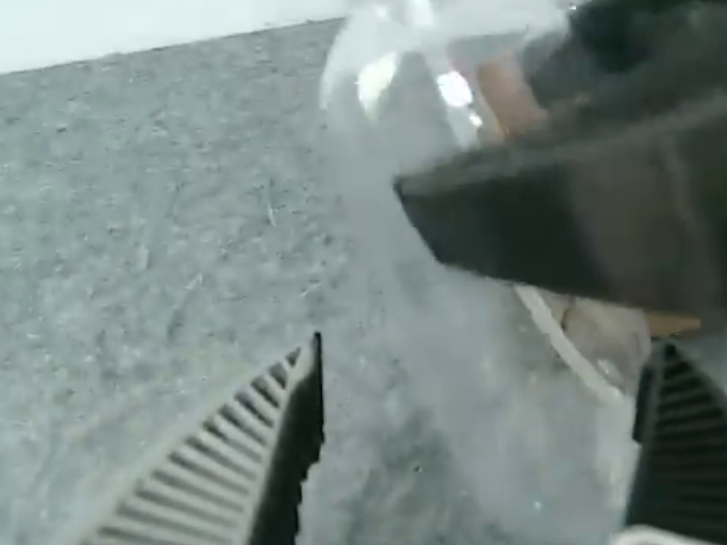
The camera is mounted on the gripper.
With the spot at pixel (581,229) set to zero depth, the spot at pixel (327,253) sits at 21 cm.
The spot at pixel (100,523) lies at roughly 8 cm from the camera.
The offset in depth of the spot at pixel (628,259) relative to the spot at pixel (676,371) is -4 cm.
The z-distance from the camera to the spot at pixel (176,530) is 8 cm.
